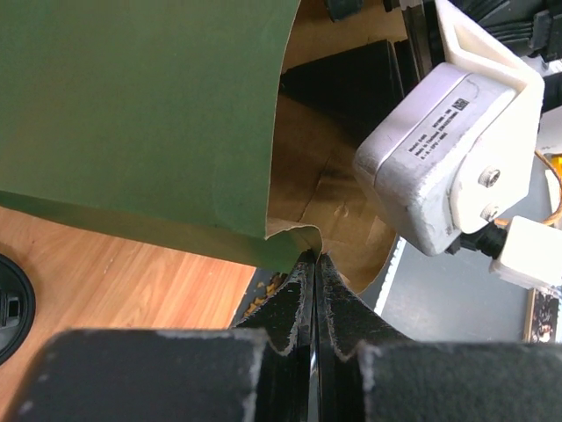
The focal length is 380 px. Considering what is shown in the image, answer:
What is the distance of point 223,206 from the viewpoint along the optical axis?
92mm

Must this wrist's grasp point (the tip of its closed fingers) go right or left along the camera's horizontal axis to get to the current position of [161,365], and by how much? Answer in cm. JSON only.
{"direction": "left", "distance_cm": 2.4}

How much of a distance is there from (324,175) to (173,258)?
187 mm

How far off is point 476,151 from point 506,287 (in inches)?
21.90

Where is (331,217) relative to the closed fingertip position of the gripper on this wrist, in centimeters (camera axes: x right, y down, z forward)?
(1.4, -1.5, 5.8)

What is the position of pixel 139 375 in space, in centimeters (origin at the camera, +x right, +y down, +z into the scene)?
(-1.2, 1.4, 3.3)

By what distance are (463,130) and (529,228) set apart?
0.05 metres

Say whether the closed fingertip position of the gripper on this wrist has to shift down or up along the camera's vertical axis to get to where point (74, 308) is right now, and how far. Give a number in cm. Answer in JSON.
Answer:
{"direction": "down", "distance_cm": 5.7}

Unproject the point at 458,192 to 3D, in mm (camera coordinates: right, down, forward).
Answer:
(45, -5, 93)

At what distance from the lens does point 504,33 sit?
134 millimetres

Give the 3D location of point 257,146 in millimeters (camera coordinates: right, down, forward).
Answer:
(-5, -15, 89)

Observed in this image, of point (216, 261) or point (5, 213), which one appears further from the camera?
point (216, 261)

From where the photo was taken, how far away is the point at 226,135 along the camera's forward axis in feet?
0.31

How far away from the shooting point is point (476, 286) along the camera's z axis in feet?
1.69

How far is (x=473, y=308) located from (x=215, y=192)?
0.52 m

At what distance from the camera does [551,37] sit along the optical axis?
13.4 cm

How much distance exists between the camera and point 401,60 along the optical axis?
16.9 cm

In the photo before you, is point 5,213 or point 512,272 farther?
point 5,213

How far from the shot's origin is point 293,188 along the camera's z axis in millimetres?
224

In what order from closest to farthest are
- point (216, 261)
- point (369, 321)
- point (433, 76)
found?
1. point (369, 321)
2. point (433, 76)
3. point (216, 261)

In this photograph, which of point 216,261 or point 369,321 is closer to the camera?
point 369,321

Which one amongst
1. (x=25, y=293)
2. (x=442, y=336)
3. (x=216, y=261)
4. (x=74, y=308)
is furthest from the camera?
(x=442, y=336)

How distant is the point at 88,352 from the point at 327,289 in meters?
0.07

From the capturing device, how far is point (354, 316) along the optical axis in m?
0.08

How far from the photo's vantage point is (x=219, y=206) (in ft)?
0.30

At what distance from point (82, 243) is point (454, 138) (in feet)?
1.01

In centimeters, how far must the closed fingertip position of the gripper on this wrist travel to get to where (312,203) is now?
7.1
